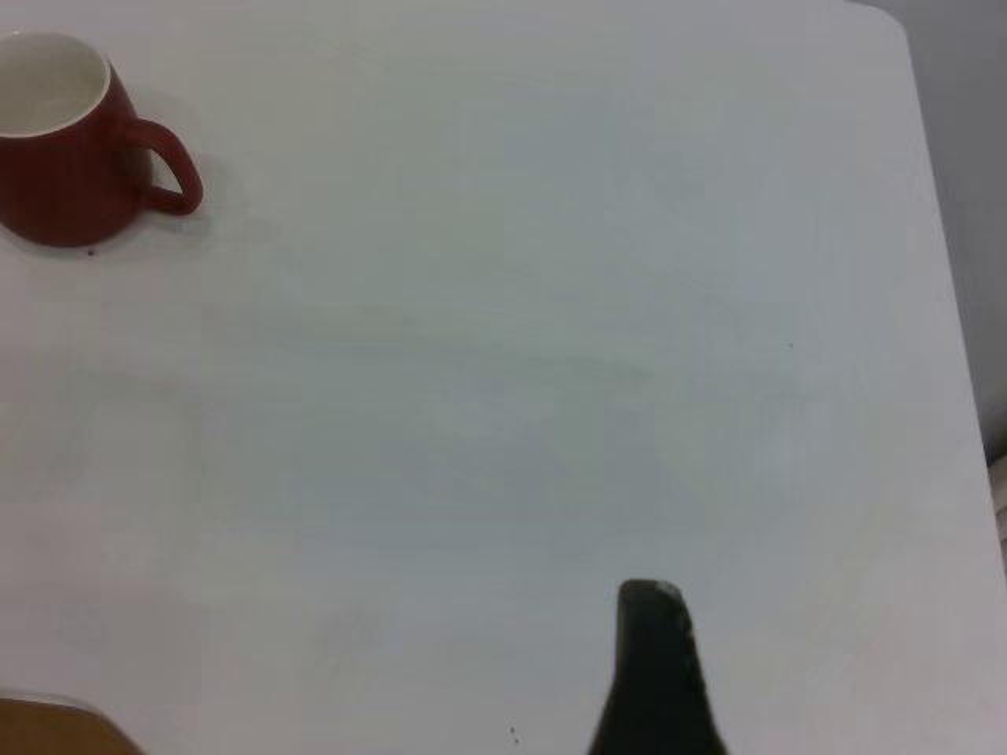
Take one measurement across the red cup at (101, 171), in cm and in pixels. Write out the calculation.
Physical size ≈ 10.6 cm
Edge pixels: (101, 52), (101, 239)
Size in the image = 239 - 52 = 187 px
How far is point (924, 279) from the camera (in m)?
0.600
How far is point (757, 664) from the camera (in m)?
0.473
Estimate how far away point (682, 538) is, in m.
0.502
